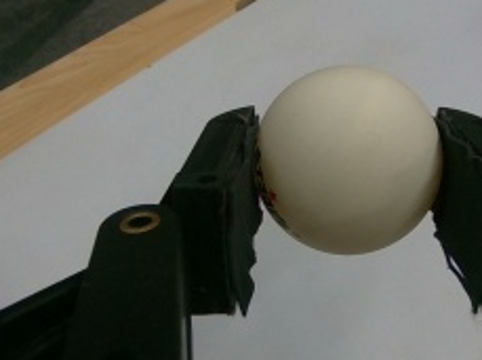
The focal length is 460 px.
Hit the white ball sideways toward the farthest side edge of the frame. Which way is that, right or left?
Answer: left
Is it false that the white ball sits left of the photo's centre?
Answer: yes
